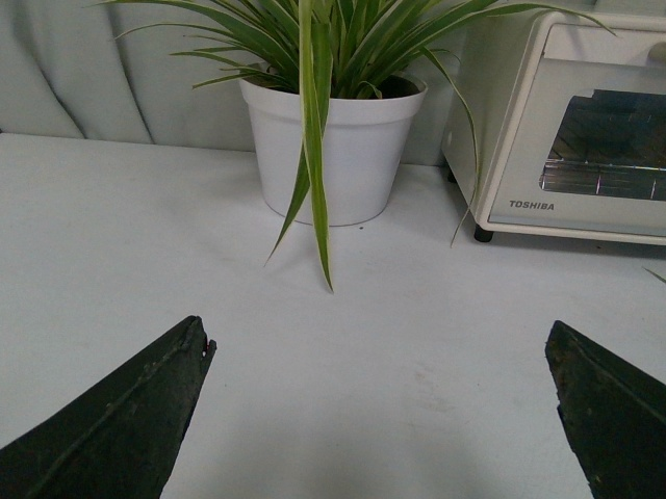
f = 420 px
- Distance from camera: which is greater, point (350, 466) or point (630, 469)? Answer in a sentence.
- Point (350, 466) sits farther back.
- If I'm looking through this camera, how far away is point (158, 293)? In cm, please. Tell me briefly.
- Maybe 31.7 centimetres.
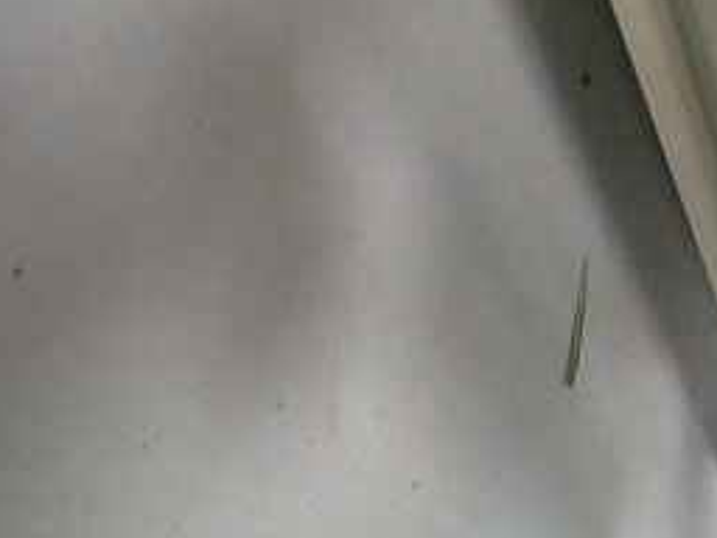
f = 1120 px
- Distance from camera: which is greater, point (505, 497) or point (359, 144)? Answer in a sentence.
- Point (505, 497) sits farther back.
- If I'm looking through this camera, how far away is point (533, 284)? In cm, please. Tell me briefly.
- Maybe 25.3 centimetres.
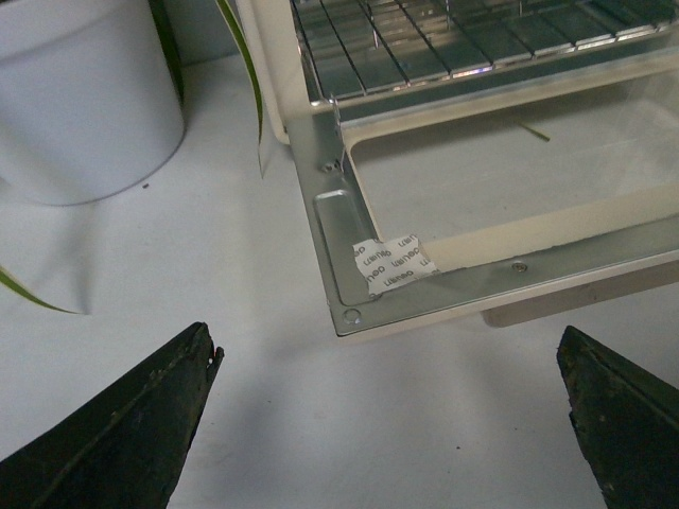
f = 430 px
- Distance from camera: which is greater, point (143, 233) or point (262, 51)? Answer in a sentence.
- Point (143, 233) sits farther back.
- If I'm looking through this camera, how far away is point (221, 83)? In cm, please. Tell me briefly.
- Maybe 39.6 centimetres.
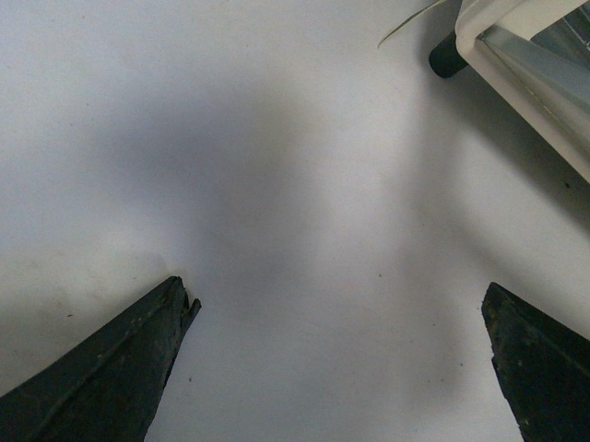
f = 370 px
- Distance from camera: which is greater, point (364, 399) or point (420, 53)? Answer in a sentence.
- Point (420, 53) sits farther back.
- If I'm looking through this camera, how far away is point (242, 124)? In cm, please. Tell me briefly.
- Maybe 12.6 centimetres.
